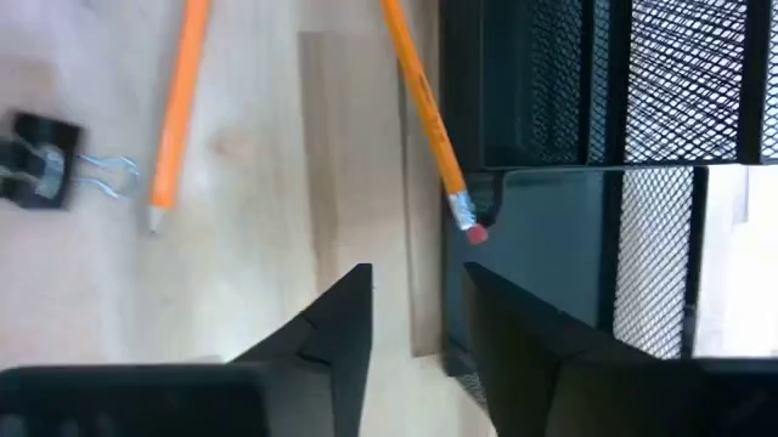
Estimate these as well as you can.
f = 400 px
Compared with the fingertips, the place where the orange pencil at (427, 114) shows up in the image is higher.
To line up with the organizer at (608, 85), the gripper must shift right.
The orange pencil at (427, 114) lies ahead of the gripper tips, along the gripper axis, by 8.0cm.
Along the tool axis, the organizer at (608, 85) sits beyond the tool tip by 12.5cm.
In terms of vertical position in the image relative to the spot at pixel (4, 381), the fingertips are further up.
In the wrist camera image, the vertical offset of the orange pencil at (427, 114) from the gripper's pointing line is 3.7cm up.
